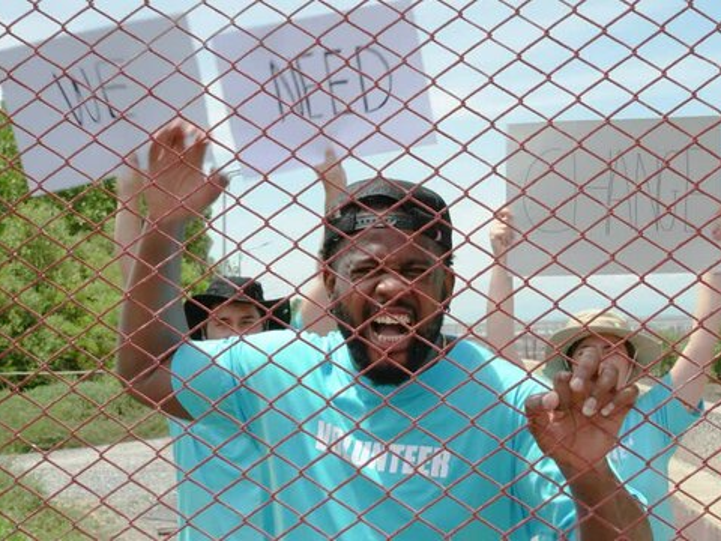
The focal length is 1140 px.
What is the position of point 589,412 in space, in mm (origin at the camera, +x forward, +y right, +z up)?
(2081, 418, -259)

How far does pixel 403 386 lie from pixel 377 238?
0.37 meters

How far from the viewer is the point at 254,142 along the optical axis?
2254 millimetres

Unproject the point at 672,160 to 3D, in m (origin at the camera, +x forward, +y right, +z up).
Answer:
(2.29, 0.63, 0.22)

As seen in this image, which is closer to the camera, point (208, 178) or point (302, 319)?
point (208, 178)

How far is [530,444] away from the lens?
2.35 metres

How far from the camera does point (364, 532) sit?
240cm

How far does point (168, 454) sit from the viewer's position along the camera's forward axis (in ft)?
50.4

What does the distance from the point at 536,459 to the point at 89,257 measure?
79.9ft

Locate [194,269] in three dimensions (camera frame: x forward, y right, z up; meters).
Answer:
(29.38, -4.25, 0.02)

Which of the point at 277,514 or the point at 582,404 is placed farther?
the point at 277,514

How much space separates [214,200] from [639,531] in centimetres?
109

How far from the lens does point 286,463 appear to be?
2.50 m

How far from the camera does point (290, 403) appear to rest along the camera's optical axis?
2553mm

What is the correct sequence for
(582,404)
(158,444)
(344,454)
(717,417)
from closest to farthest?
(582,404), (344,454), (717,417), (158,444)

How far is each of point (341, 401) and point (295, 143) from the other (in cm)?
61

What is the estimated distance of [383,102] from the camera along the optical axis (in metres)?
2.32

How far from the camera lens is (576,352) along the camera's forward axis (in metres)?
3.95

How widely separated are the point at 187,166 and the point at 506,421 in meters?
0.86

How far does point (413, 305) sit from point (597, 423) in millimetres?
514

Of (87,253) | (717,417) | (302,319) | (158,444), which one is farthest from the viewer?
(87,253)

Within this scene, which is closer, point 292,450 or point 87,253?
point 292,450

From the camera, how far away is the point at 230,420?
2.44 meters
